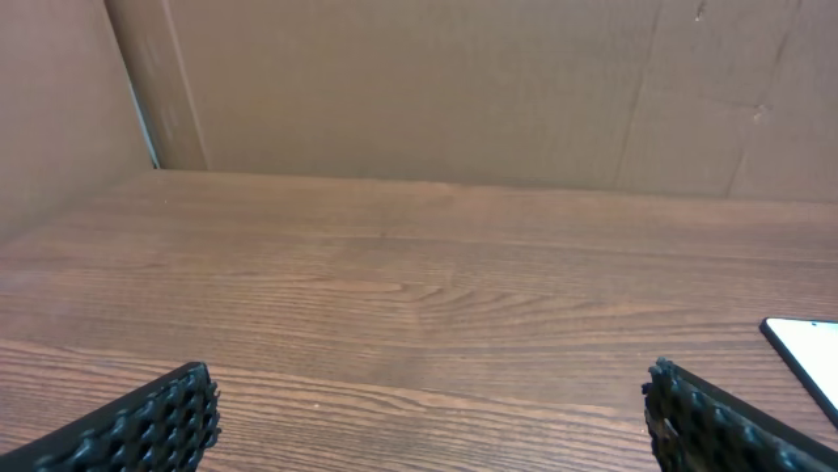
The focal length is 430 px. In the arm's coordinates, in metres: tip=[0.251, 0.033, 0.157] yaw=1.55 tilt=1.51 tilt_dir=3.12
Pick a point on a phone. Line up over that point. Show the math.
Phone: at (811, 354)
Spot straight below the gripper: below the image
Offset right in the image ≈ 0.293 m
Offset up in the image ≈ 0.165 m
Image right, in the arm's axes = (cos(yaw), sin(yaw)) = (cos(1.55), sin(1.55)) = (0.021, 1.000)
Image up, in the arm's axes = (-sin(yaw), cos(yaw)) = (-1.000, 0.021)
Move = offset right × image right + offset up × image up = 0.293 × (0.021, 1.000) + 0.165 × (-1.000, 0.021) = (-0.159, 0.296) m
New position = tip + move = (0.251, 0.033) + (-0.159, 0.296) = (0.092, 0.329) m
Distance to move = √((-0.159)² + 0.296²) = 0.336 m
Lined up to begin with (within 0.02 m)? 0.336 ≥ 0.02, so no
